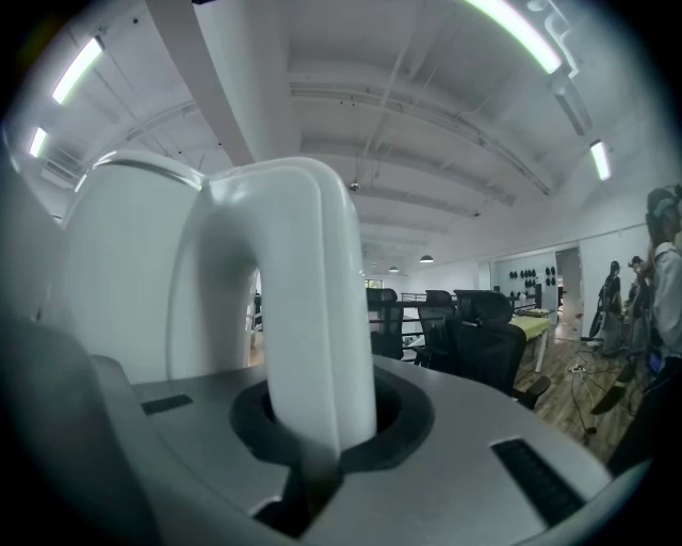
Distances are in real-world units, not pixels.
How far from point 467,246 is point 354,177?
4.28 metres

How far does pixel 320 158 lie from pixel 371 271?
429.9cm

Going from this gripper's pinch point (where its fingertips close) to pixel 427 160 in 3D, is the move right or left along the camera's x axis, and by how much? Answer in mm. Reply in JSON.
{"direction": "right", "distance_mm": 1694}

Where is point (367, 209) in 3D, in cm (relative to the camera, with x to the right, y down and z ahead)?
(77.4, -186.8, 482.9)

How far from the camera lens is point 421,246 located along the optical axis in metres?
5.93

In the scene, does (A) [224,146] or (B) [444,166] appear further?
(B) [444,166]

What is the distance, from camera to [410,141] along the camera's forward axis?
2207 millimetres

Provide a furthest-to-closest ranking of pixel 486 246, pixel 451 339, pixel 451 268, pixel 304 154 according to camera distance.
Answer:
pixel 451 268 → pixel 486 246 → pixel 304 154 → pixel 451 339

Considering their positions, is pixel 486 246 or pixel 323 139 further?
pixel 486 246

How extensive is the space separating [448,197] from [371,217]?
245.3cm

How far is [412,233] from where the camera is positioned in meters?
5.74

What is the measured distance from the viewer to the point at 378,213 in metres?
5.04

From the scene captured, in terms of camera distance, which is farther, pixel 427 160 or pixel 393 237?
pixel 393 237

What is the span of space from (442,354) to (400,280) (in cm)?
517.4

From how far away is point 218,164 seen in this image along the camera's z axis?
2.56 m

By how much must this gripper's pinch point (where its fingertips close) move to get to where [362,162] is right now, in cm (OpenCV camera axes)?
(39.3, -207.2, 259.6)

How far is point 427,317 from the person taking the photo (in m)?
1.49

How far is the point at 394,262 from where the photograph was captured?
6.08 meters

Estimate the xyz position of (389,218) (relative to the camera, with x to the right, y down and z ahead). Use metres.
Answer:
(1.617, -1.749, 5.249)

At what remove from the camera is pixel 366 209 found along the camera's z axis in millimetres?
4830

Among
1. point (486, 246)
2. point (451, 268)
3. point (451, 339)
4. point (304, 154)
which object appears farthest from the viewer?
point (451, 268)

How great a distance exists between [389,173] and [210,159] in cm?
387.9

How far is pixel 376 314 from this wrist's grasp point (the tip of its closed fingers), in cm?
150.8

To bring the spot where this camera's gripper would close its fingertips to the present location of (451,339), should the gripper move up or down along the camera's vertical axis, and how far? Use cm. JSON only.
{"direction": "down", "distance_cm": 39.6}

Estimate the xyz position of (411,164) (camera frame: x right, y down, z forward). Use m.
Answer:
(1.347, -2.023, 2.646)

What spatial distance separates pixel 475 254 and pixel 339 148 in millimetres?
4997

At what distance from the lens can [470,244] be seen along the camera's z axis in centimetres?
444.1
